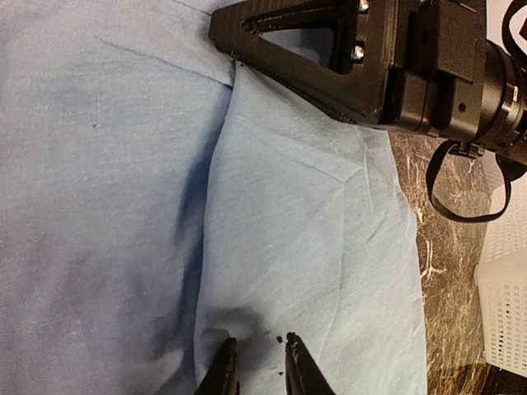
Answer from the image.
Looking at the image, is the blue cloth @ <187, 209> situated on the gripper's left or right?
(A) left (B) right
(A) left

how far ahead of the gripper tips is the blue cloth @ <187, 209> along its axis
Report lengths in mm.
23 millimetres

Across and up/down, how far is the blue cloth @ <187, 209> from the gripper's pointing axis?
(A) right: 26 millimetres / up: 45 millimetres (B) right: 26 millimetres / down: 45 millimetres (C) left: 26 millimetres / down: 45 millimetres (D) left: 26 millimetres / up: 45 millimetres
(D) left: 26 millimetres / up: 45 millimetres

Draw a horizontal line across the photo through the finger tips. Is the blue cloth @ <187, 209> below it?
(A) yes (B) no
(B) no

